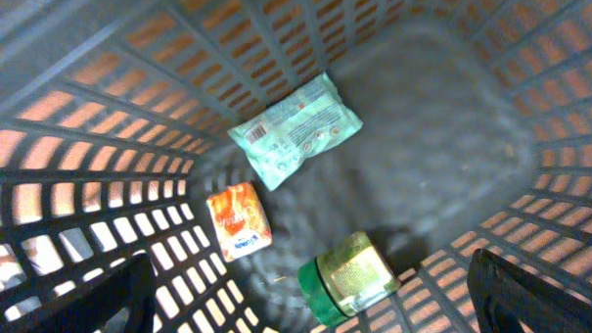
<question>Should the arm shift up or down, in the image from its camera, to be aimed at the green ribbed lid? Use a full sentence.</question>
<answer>To point straight at the green ribbed lid, the robot's hand shifts in its camera picture down.</answer>
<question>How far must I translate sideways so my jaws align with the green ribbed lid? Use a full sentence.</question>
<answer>With respect to the gripper tips, the lateral displacement of the green ribbed lid is 0.7 cm to the right.</answer>
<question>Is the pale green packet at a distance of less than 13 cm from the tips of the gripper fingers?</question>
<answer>No.</answer>
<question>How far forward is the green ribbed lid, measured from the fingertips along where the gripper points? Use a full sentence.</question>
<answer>Only counting the approach direction, the green ribbed lid is forward of the fingertip plane by 13.5 cm.</answer>
